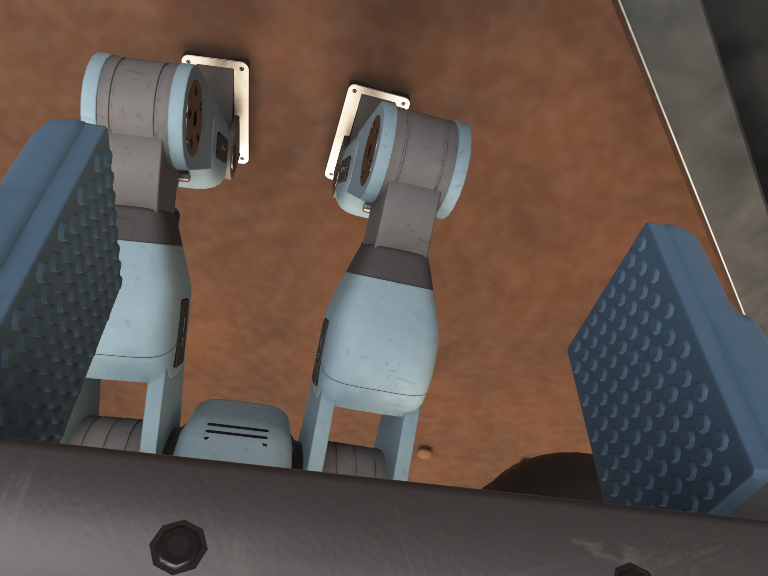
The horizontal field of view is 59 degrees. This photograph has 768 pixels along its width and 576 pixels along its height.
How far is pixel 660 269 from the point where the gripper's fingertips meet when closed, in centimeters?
5.2

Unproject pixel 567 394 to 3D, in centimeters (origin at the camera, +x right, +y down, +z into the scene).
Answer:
(54.5, 31.6, 202.1)

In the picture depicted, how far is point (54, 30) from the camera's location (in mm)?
1238

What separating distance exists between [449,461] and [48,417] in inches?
89.46

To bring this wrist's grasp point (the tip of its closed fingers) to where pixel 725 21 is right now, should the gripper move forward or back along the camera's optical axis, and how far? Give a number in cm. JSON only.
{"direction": "forward", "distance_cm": 23.2}

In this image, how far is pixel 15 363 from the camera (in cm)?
8.6

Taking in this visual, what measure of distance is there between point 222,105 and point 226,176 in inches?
5.45

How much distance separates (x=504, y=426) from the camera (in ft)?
7.021

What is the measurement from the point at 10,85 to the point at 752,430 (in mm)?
1503

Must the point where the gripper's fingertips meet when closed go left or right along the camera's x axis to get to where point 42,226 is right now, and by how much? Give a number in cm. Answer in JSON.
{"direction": "left", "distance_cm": 4.4}

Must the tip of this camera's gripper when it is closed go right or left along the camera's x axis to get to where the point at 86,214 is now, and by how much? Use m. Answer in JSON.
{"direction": "left", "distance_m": 0.043}

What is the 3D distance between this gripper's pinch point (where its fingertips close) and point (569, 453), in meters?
0.174

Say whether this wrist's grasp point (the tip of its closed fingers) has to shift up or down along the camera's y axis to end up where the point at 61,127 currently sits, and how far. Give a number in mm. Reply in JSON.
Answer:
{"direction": "up", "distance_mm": 19}

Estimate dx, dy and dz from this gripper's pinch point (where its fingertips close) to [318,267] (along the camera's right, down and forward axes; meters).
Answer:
(-0.157, -0.043, 1.525)

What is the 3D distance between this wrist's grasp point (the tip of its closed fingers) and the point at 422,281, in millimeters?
710

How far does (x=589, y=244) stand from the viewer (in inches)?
63.11

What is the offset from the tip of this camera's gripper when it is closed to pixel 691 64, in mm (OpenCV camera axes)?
(158, -107, 214)

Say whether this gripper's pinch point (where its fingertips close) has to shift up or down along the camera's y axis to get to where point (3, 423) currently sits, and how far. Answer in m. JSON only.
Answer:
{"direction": "down", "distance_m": 0.023}

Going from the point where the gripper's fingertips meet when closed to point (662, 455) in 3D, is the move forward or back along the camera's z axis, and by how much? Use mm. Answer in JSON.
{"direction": "back", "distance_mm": 22}

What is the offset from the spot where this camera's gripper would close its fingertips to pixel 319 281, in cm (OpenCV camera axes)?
(-15.8, -1.0, 155.8)
